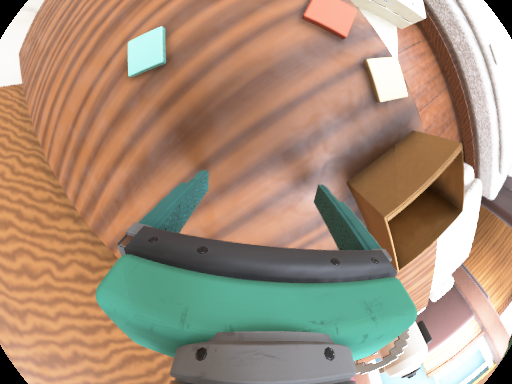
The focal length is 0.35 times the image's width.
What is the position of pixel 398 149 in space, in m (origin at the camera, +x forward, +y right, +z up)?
(0.194, 0.202, 0.060)

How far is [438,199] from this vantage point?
0.625 feet

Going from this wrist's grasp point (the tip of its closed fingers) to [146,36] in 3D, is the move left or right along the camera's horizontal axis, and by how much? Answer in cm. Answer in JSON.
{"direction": "left", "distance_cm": 15.8}

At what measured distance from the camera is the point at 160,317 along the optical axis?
39mm

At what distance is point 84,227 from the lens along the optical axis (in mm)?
356

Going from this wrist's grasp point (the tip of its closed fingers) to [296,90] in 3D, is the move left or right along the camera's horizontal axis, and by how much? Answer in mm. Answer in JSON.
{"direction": "right", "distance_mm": 41}

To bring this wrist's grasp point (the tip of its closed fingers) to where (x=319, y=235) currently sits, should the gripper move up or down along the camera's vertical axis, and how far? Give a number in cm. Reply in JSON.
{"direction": "down", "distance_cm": 7.6}

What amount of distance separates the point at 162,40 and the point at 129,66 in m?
0.060

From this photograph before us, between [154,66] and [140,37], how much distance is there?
60mm

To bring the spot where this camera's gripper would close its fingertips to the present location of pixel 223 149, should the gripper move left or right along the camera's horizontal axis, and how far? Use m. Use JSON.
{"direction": "left", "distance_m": 0.050}

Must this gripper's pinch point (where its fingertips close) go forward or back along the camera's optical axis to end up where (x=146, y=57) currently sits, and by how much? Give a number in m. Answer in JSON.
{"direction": "back", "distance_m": 0.047}

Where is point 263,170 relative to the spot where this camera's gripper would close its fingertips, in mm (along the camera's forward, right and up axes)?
(26, 2, 22)

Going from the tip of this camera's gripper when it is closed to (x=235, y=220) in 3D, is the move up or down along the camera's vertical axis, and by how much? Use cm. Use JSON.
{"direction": "down", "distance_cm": 4.9}

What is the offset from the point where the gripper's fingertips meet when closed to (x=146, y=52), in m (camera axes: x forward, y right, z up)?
(-0.051, -0.155, 0.181)

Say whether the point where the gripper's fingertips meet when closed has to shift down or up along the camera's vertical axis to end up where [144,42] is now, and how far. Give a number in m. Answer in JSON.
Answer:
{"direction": "up", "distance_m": 0.198}

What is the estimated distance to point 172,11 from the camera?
0.461 ft

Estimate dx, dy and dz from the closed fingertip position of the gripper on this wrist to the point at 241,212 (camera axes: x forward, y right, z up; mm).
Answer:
(52, -29, -36)

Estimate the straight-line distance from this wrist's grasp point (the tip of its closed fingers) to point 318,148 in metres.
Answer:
0.089

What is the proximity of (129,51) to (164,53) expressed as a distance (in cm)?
6.3

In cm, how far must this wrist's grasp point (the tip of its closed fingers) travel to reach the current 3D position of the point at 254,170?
3.5
